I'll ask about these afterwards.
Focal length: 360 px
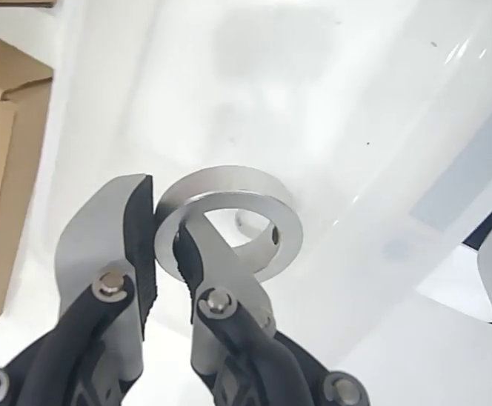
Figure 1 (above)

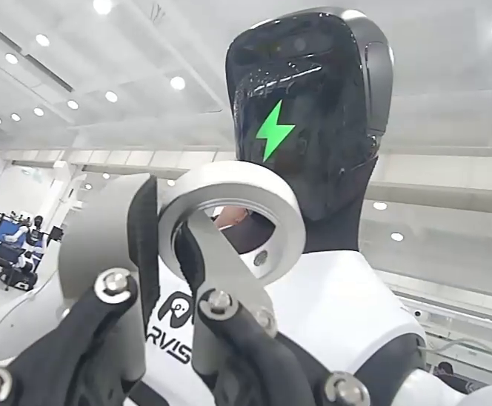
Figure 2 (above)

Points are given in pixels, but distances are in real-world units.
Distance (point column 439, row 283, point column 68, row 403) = 349.7 in.
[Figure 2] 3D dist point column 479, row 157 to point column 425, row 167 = 30.2 in.
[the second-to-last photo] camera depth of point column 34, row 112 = 8.8 in.
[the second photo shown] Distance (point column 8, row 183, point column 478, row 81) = 324.2 in.
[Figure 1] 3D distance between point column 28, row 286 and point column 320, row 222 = 12.2 in.
